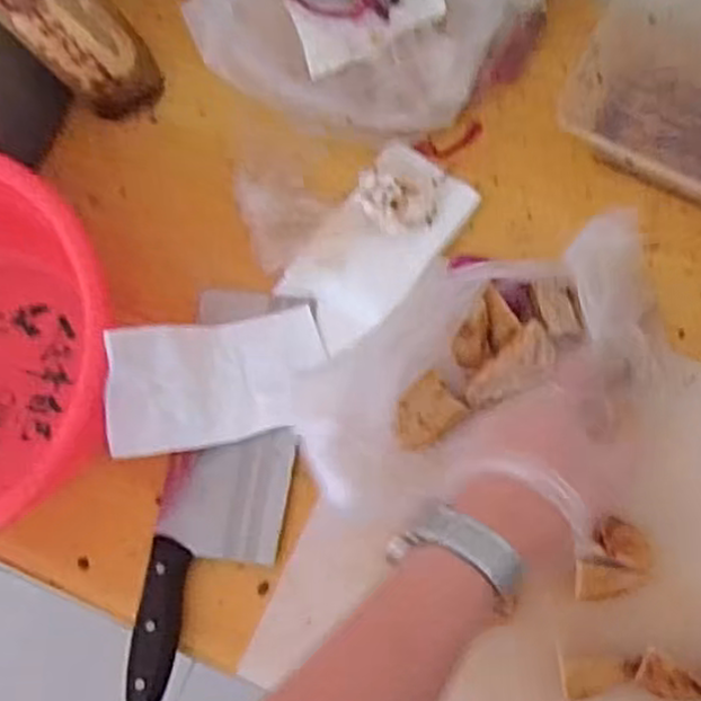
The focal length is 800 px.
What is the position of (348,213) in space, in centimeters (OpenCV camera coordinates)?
(0.6, -10.0, 65.6)

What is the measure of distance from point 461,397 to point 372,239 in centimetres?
15.0

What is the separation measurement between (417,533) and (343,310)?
0.287 meters

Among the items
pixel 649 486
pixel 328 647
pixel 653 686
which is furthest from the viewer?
pixel 649 486

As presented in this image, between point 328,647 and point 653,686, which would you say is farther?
point 653,686

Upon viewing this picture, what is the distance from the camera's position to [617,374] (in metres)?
0.530

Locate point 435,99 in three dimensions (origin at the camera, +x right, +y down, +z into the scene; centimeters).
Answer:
(7.0, -18.1, 63.3)

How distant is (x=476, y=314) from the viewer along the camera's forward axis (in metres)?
0.547

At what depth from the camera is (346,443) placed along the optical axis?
0.475m

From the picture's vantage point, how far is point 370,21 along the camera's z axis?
591 millimetres

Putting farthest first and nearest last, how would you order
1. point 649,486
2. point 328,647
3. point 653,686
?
point 649,486 > point 653,686 > point 328,647

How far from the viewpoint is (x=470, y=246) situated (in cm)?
63.4

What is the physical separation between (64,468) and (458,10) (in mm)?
420

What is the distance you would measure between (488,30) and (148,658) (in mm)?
515

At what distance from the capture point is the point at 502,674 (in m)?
0.532

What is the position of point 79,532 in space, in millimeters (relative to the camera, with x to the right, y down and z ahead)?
(-203, 146, 663)

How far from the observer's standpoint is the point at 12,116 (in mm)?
792

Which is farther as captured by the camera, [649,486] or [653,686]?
[649,486]

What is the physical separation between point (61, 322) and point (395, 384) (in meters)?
0.326

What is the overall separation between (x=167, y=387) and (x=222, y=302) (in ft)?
0.314

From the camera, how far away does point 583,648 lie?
0.512m

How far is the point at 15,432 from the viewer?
701mm
